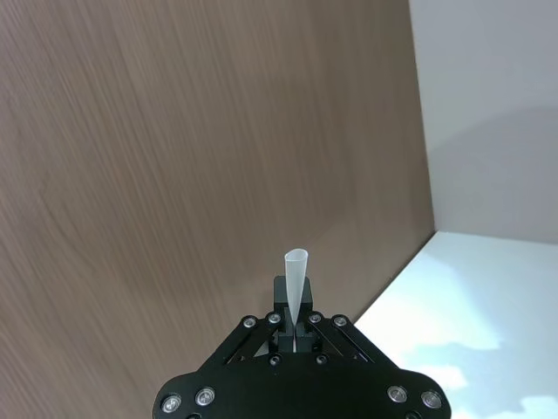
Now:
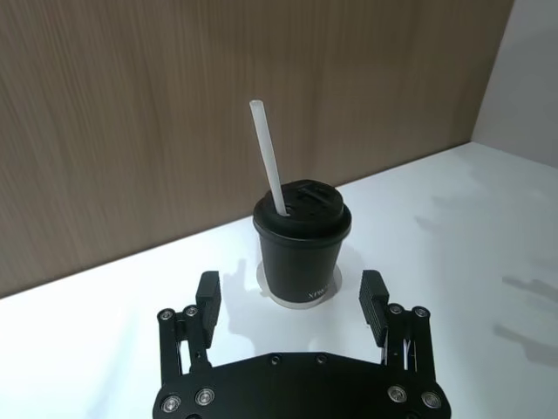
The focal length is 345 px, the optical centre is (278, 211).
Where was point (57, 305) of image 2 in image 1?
out of view
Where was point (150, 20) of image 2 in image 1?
[101, 317]
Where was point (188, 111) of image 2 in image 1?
[158, 369]
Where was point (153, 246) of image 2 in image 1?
out of view
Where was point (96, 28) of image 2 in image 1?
[49, 354]
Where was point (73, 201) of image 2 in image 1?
out of view
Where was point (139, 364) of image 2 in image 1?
out of view
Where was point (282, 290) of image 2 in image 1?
out of view
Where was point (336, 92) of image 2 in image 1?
hidden
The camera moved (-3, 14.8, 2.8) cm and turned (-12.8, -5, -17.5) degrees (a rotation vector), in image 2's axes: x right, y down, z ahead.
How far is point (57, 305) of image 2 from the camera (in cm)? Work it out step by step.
In image 1: out of view, so can't triangulate
Depth by eye ≈ 35.5 cm
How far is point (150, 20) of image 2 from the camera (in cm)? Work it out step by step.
In image 1: (101, 317)
Lens distortion: small
With the camera's turn undone = (101, 317) rotated by (12.8, 5, 17.5) degrees = (130, 186)
Shift in y = 186 − 20 = 166 px
Pixels from centre = 186 − 211 = -25 px
Depth = (focal length × move down − pixels from centre × move ahead) / shift = (345 × 14.8 − (-25) × 2.8) / 166 = (5106 − (-70)) / 166 = 5176 / 166 = 31.2 cm
